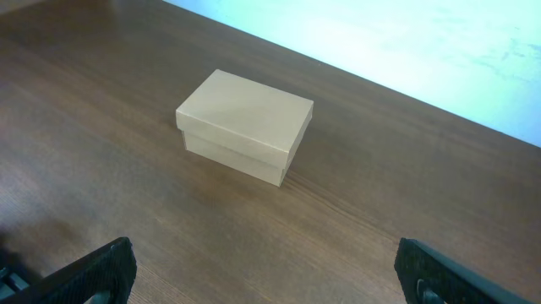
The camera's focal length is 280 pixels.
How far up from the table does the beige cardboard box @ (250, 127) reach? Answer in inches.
It stands 4.1 inches high.
